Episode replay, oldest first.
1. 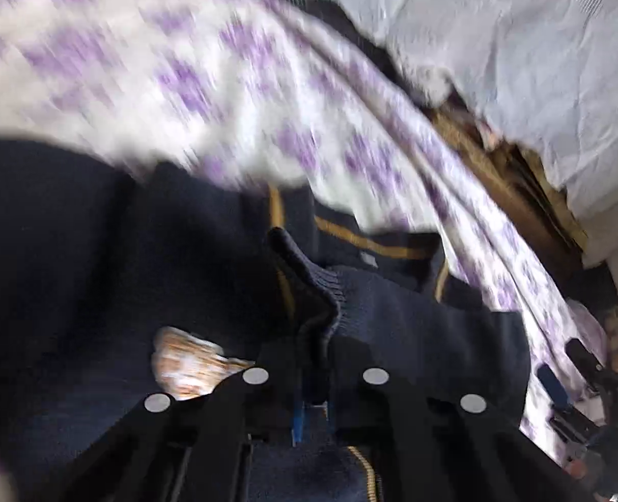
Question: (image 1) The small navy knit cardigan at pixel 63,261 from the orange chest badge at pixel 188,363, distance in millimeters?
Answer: 61

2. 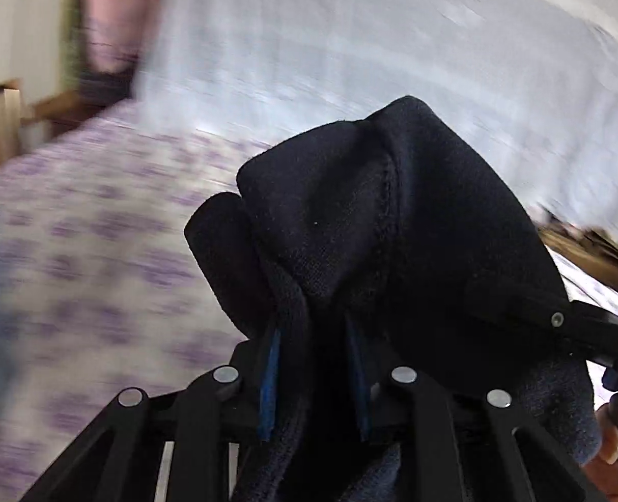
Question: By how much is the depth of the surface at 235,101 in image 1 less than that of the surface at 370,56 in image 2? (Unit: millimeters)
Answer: 403

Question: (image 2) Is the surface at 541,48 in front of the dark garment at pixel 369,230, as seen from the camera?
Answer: no

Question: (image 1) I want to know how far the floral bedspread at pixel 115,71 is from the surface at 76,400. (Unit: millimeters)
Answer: 172

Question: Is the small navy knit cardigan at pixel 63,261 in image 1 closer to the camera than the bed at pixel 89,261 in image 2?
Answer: yes

